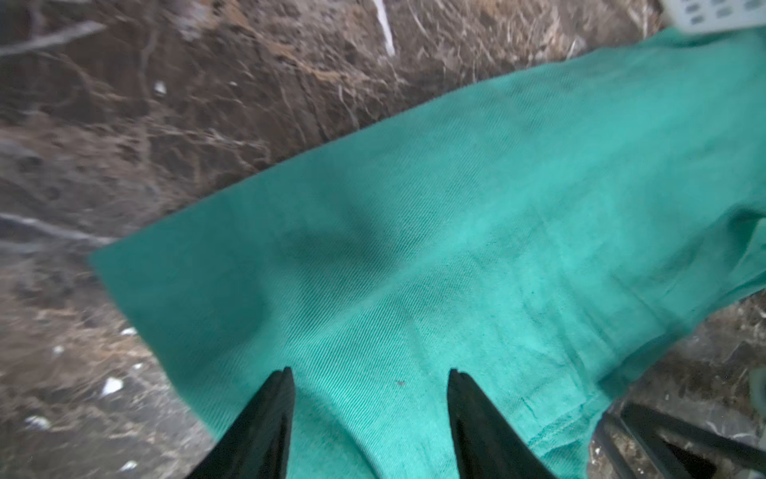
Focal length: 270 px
Q1. Is the target, the white plastic basket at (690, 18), left or right of where the fingers are?
A1. right

Q2. Is the target, the cloth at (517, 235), left or right of where the fingers are?
A2. right

